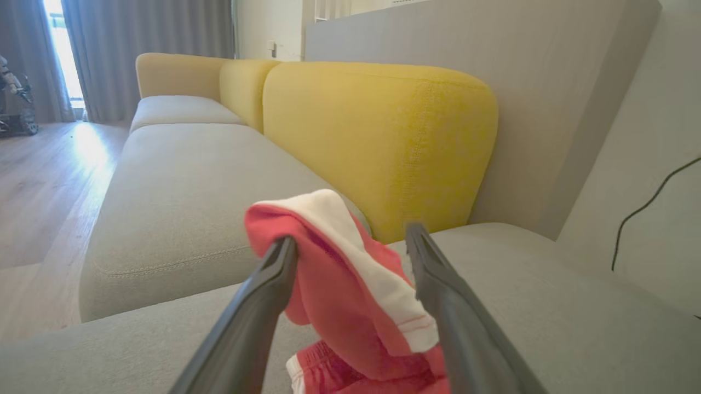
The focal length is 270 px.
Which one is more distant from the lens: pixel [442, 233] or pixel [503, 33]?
pixel [503, 33]
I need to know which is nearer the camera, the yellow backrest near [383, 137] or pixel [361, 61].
the yellow backrest near [383, 137]
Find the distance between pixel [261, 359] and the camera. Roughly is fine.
67 mm
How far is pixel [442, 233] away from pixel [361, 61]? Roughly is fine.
942 mm
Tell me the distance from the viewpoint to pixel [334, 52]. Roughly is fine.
1347 mm
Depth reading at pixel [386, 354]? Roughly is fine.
153 mm
